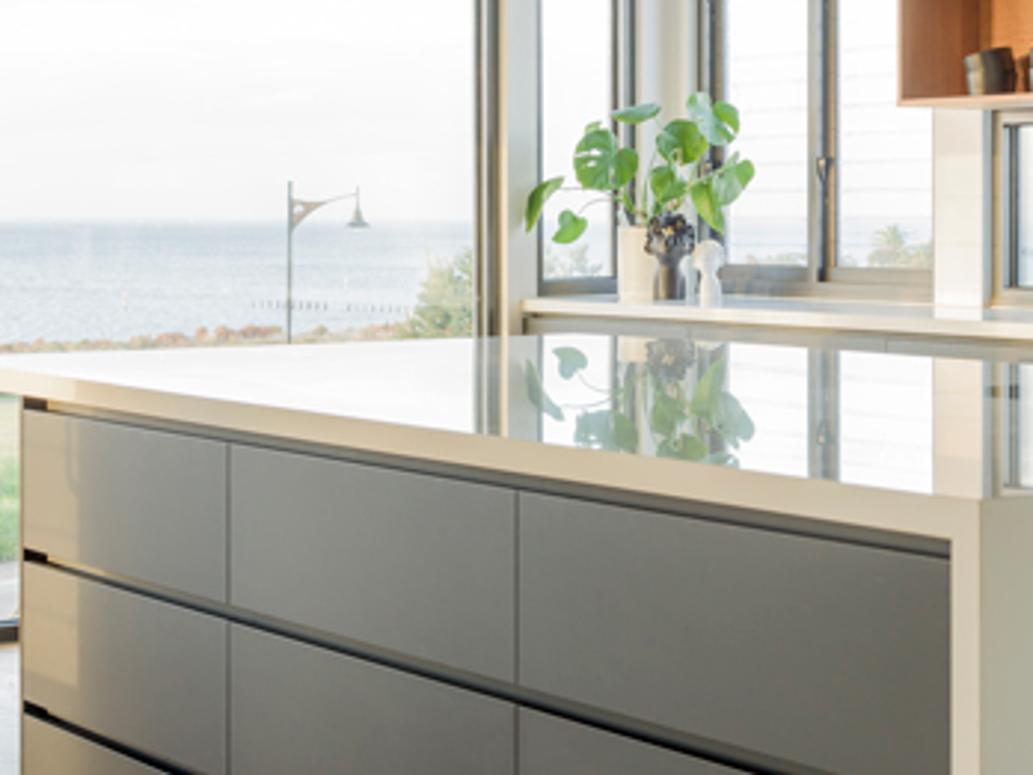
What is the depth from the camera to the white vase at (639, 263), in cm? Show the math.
Opposite edges: (638, 222), (641, 303)
Actual span across the view ≈ 25.4 cm
Span in the image = √((641 − 638)² + (303 − 222)²) = 81 px
Focal length ≈ 2230 px
Distance from the camera = focal length × actual span ÷ span in the image = 2230 × 25.4 ÷ 81 = 699.3 cm
